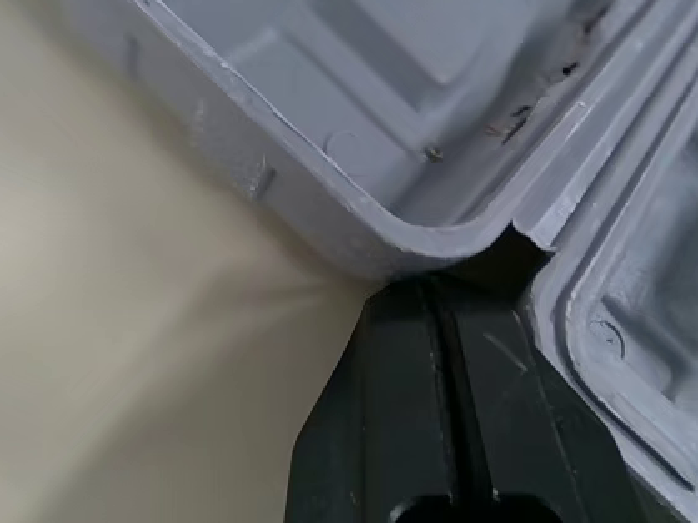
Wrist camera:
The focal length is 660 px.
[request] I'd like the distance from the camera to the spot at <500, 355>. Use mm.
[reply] ~68 mm
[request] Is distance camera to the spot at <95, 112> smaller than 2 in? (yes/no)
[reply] no
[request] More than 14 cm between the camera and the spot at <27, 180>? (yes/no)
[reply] no
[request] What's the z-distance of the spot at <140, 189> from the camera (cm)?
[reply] ~9.7 cm
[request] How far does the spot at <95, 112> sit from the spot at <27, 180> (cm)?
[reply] ~1.5 cm
